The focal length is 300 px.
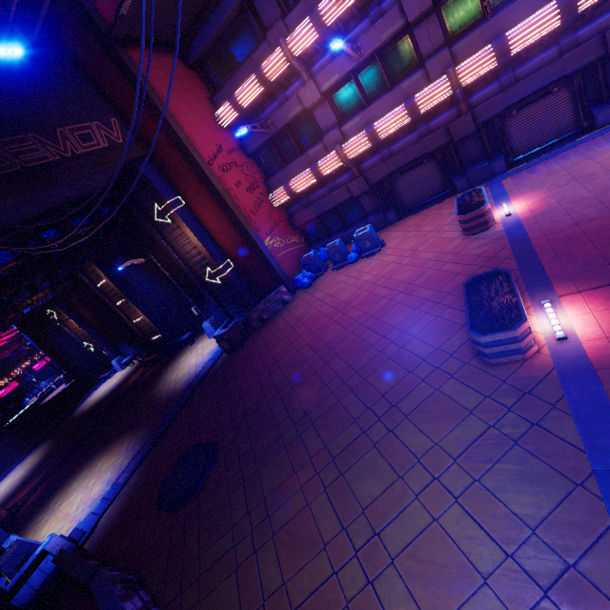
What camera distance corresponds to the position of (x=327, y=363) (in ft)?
31.3

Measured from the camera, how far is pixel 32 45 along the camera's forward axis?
11398 mm

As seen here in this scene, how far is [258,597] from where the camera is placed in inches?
206

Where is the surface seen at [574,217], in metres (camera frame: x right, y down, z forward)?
(7.40, -2.40, 8.38)

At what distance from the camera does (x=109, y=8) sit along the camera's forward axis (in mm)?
12242

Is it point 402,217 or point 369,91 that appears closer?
point 369,91

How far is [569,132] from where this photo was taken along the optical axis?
1234 cm

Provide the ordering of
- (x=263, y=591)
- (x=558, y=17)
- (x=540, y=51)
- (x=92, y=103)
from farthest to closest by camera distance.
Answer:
(x=92, y=103) → (x=540, y=51) → (x=558, y=17) → (x=263, y=591)

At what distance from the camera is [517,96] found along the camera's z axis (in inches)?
464

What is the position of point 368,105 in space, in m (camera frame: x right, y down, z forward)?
(2.88, -9.06, 13.84)

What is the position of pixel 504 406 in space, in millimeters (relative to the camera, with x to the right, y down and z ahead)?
(3552, 1806, 5426)

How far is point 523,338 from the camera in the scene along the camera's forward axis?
566 centimetres

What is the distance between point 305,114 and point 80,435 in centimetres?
2197

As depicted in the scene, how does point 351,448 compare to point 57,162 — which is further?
point 57,162

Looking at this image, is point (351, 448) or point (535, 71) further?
point (535, 71)

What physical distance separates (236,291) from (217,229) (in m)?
3.34

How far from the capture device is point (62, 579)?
27.1ft

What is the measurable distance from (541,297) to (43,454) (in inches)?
1066

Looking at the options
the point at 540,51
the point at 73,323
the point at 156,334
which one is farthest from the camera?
the point at 73,323

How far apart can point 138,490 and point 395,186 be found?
16.8m

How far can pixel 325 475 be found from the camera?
21.0ft

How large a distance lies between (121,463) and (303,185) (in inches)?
596

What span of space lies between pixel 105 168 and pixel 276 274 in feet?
27.7
